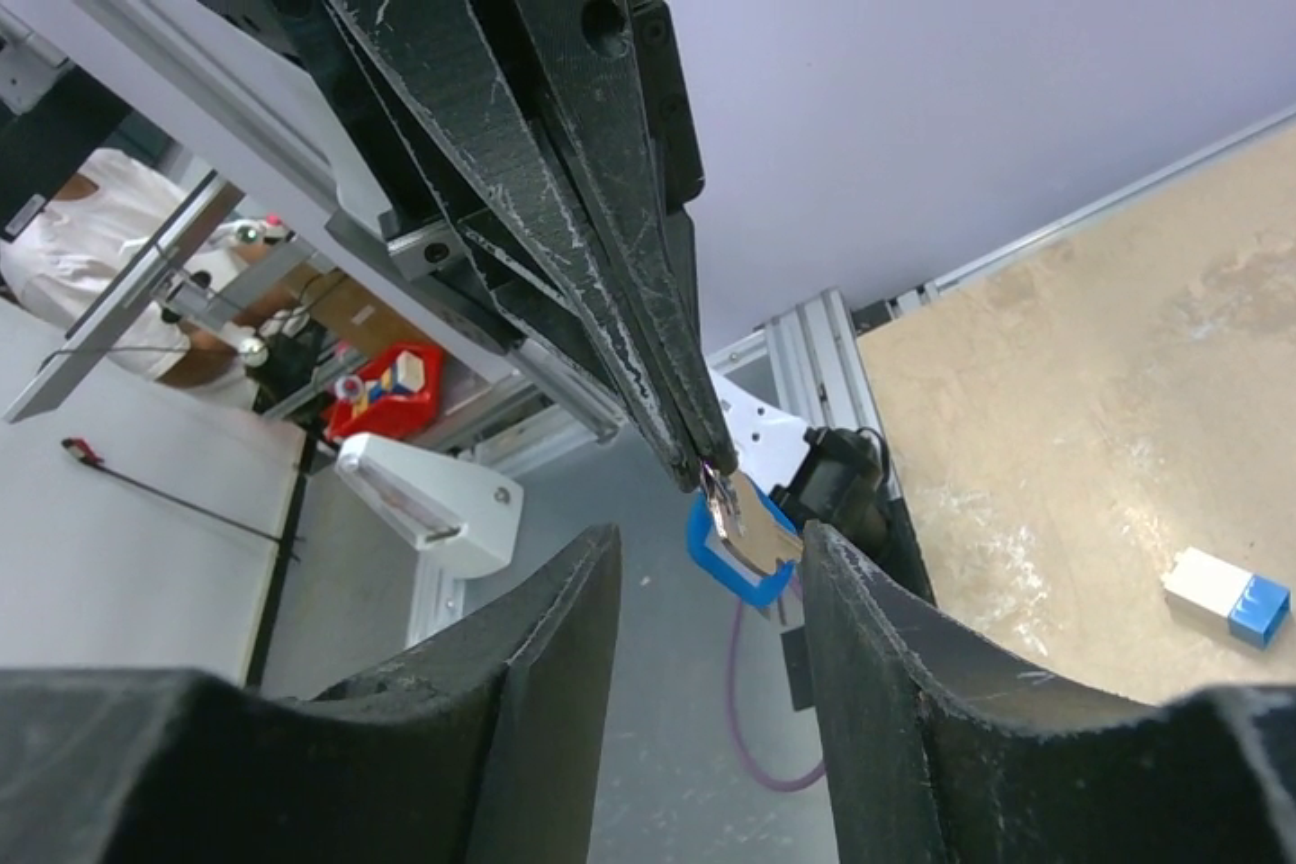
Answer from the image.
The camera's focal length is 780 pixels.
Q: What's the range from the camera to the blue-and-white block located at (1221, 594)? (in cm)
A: 46.9cm.
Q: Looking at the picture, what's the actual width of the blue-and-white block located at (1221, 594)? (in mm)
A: 43mm.
